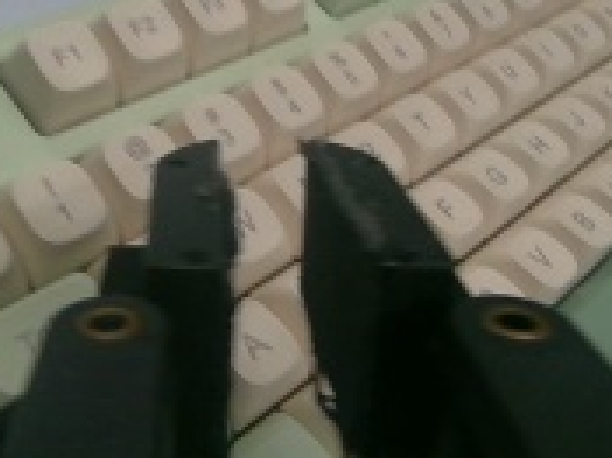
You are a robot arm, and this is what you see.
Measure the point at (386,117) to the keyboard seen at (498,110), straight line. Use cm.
About 3.1cm.
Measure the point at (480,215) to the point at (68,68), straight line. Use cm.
About 8.7cm.
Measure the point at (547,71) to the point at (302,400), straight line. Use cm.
About 12.0cm.
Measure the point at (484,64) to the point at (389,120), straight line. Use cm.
About 3.8cm.
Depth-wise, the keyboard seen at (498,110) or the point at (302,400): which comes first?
The point at (302,400).
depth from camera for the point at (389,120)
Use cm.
About 16.8cm.
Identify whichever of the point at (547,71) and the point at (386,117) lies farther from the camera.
The point at (547,71).
